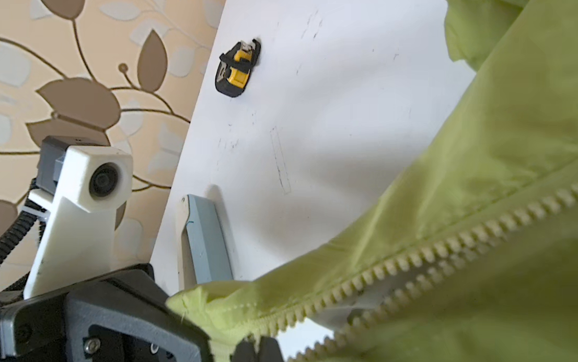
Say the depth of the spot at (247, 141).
about 0.465 meters
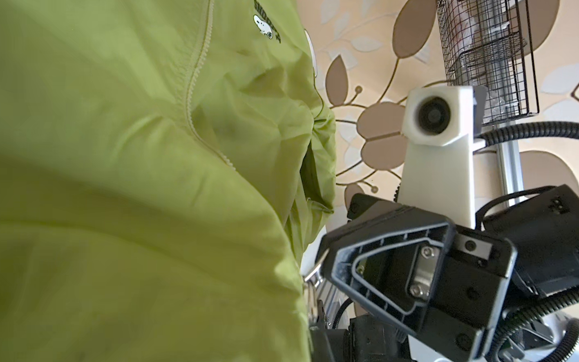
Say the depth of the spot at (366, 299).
about 0.130 meters
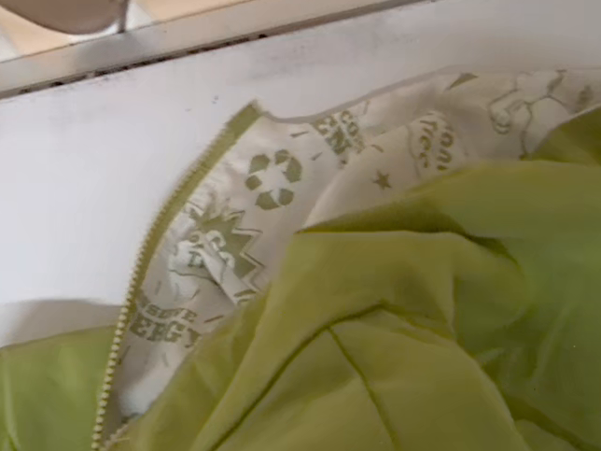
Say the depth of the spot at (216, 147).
about 0.334 meters
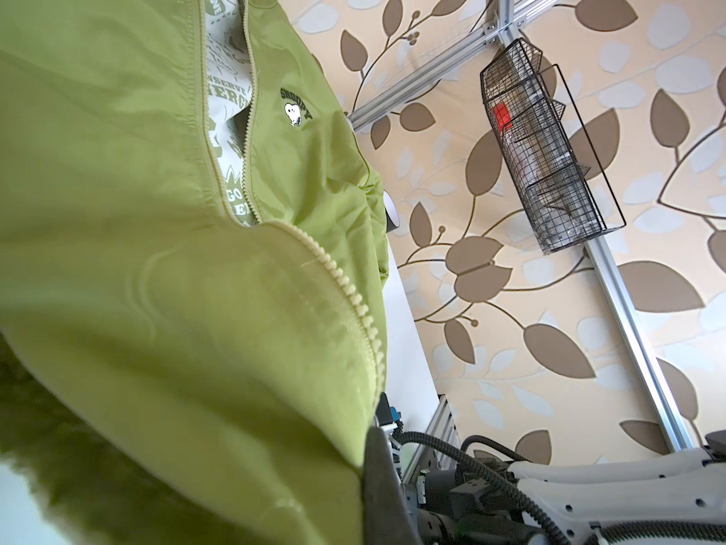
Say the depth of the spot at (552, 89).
about 0.671 meters
